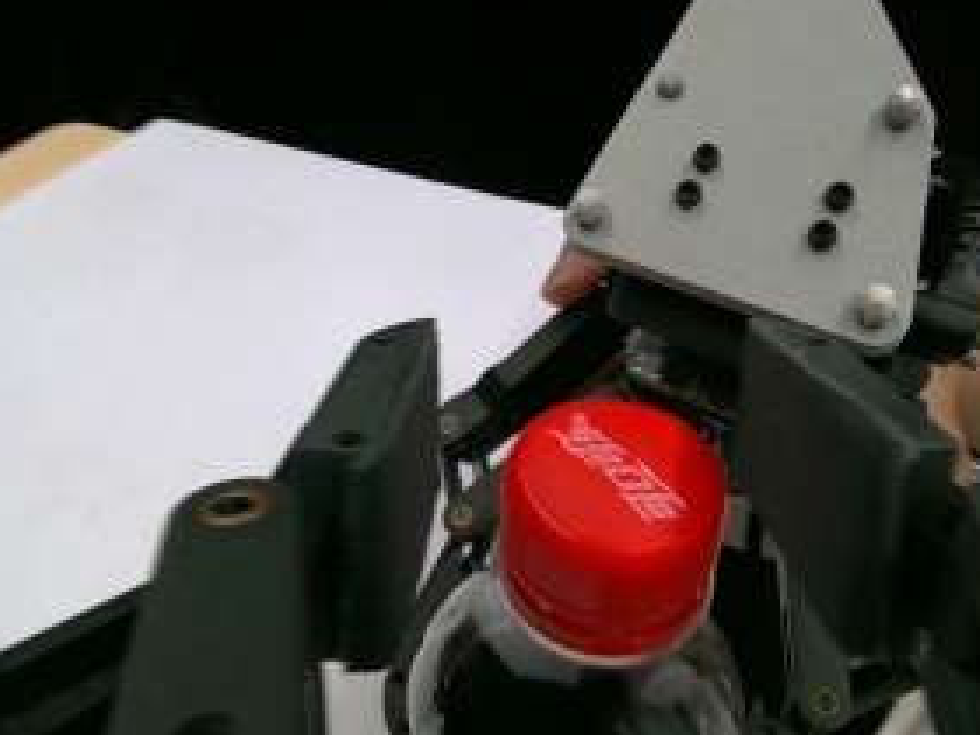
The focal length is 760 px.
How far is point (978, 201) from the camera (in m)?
0.131
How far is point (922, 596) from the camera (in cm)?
7.6
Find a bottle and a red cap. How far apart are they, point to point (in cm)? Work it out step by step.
Bottle: pixel (575, 691), depth: about 11.2 cm
Red cap: pixel (610, 484), depth: about 9.5 cm
Offset in the image plane: about 3.3 cm
Depth offset = 11.2 - 9.5 = 1.7 cm
Total distance = sqrt(offset in the image plane^2 + depth offset^2) = sqrt(3.3^2 + 1.7^2) = 3.7 cm
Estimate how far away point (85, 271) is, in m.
0.462
